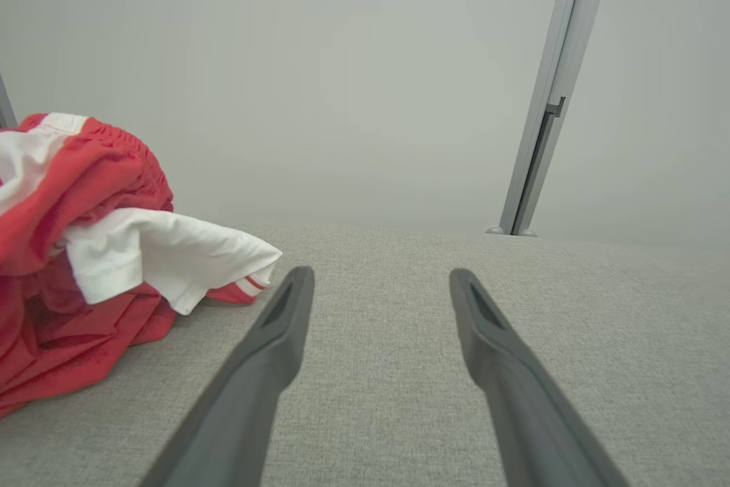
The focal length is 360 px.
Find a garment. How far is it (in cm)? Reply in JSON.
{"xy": [50, 195], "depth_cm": 15.2}
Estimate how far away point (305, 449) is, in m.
0.19
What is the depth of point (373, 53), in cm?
59.2
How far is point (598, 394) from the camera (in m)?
0.23
